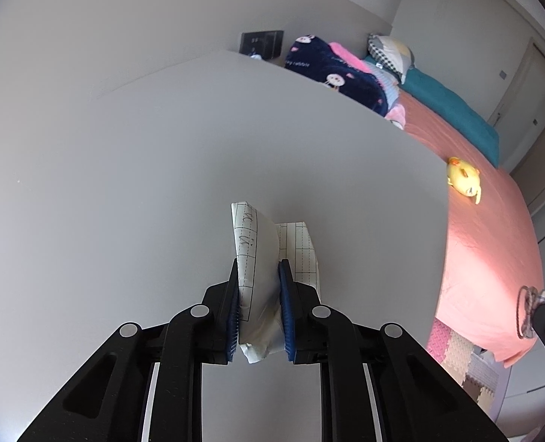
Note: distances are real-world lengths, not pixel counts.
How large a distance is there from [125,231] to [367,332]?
168 mm

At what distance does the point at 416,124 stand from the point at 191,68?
3.956 ft

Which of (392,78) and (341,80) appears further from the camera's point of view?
(392,78)

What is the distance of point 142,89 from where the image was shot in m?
0.263

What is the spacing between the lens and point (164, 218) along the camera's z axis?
0.164 metres

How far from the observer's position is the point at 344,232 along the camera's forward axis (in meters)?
0.190

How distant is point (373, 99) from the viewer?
0.475 m

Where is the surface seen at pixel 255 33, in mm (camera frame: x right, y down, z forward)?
(-34, -447, 419)

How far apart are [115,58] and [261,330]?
38.9 centimetres

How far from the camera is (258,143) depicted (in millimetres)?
230

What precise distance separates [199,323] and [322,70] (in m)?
0.609

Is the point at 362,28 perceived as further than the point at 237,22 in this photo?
Yes

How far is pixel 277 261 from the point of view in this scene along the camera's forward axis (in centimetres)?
12.0

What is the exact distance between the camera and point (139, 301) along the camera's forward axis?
0.127 meters

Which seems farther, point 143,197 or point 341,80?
point 341,80

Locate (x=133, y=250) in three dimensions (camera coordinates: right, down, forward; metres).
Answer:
(-0.099, 0.021, 0.145)

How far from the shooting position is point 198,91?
10.79 inches

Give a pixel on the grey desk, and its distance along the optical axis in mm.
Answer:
(148, 164), 189 mm
